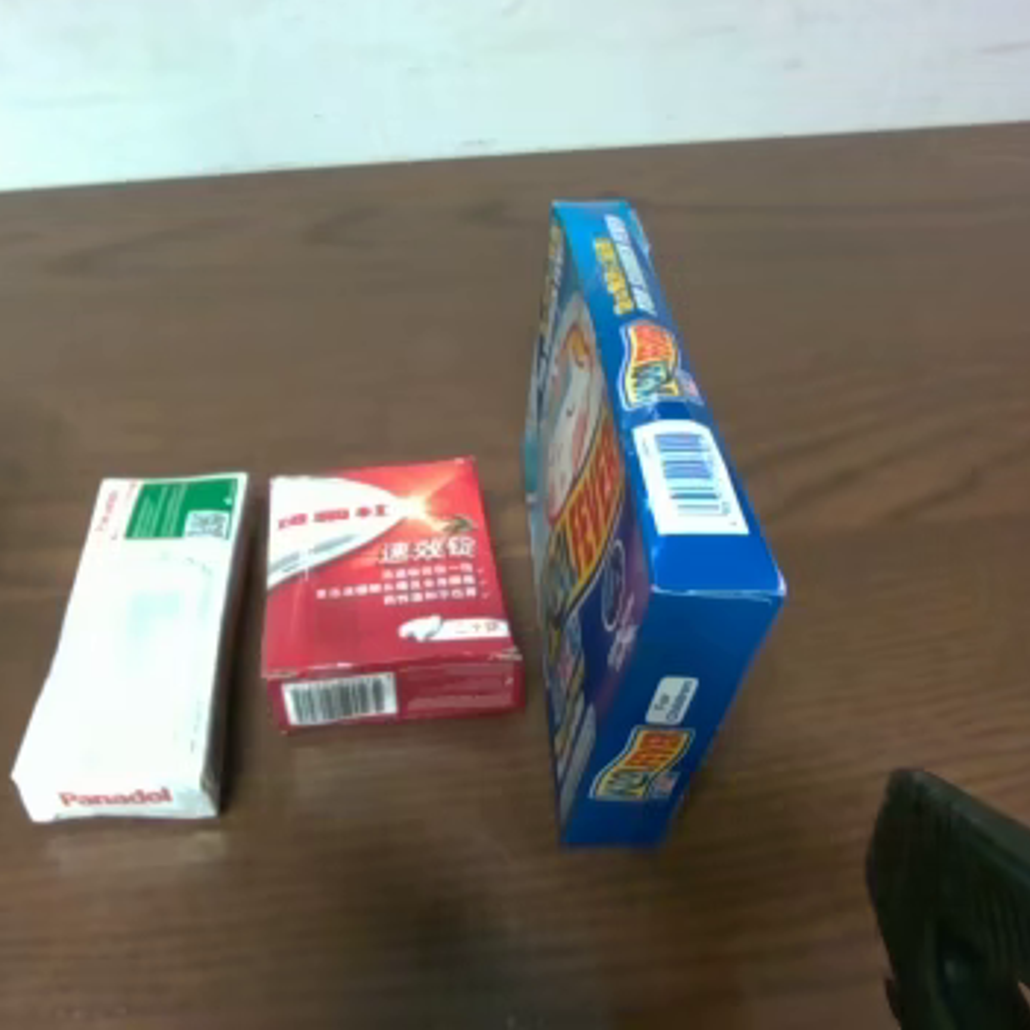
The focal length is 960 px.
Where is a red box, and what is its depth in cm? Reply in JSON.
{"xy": [385, 594], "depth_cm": 27.3}
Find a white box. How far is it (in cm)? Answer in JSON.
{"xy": [148, 679], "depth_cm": 26.5}
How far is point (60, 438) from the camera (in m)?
0.390
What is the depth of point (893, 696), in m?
0.279
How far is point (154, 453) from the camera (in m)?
0.380
